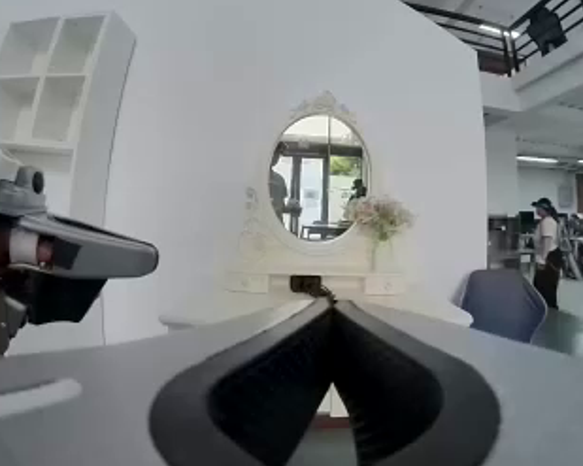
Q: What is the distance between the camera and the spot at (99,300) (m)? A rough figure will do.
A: Looks like 1.27 meters.
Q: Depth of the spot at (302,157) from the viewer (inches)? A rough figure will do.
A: The depth is 47 inches.
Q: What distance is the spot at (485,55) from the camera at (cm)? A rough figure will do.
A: It's roughly 246 centimeters from the lens.
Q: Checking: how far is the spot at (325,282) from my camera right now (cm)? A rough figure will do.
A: Approximately 119 centimeters.
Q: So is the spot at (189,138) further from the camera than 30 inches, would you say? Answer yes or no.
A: Yes
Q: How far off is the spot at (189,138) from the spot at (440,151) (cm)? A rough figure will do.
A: Close to 117 centimeters.
